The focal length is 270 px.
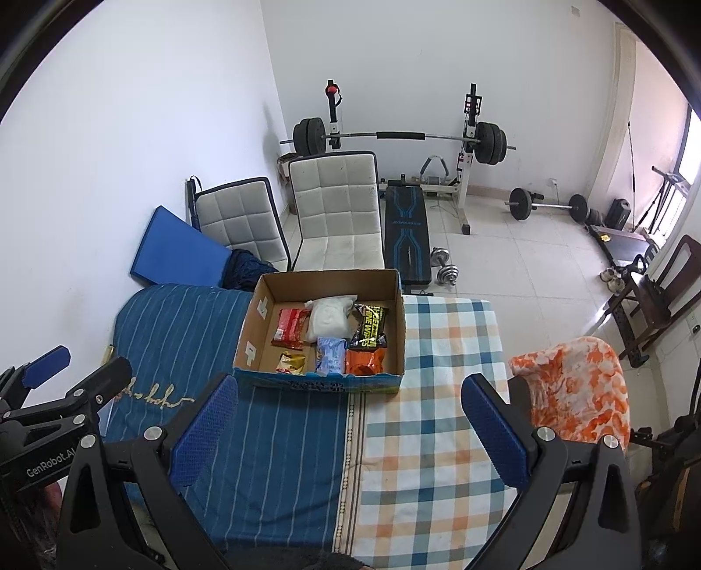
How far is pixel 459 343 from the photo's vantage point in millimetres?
582

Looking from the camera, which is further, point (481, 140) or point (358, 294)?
point (481, 140)

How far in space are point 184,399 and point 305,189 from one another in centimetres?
97.7

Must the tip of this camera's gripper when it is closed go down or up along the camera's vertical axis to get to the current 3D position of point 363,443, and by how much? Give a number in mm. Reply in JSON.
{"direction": "down", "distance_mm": 251}

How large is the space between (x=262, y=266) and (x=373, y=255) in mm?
505

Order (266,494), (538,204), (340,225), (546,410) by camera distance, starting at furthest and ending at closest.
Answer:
1. (538,204)
2. (340,225)
3. (546,410)
4. (266,494)

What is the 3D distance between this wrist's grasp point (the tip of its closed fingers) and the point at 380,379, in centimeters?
35.8

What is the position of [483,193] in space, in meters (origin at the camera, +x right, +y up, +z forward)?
(1.242, 0.962, 2.139)

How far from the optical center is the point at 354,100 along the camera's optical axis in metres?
1.644

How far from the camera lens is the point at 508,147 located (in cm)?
145.6

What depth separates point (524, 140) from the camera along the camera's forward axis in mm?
1624

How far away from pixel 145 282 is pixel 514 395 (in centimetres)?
131.7

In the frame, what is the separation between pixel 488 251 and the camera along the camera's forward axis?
5.682 feet

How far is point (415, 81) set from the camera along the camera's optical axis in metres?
1.451

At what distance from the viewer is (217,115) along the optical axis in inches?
41.49

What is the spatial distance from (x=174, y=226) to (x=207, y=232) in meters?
0.245

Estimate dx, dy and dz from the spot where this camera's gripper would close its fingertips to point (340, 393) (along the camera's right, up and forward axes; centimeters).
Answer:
(-2.0, -16.6, 41.6)

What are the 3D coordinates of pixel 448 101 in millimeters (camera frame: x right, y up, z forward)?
(744, 1472, 1533)

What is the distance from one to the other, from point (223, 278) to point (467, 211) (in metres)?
1.926

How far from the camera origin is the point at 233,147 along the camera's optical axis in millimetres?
1271

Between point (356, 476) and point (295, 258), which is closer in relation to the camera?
point (356, 476)

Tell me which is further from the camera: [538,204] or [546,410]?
[538,204]

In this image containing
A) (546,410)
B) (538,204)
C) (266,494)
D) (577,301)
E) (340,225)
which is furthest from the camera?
(538,204)

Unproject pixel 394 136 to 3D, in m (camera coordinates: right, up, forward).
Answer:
(0.307, 1.094, 1.587)

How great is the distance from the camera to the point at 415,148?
1.855 metres

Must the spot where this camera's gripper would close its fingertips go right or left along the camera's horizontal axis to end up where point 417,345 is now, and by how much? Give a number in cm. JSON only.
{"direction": "right", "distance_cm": 15.3}

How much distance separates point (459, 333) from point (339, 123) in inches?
67.59
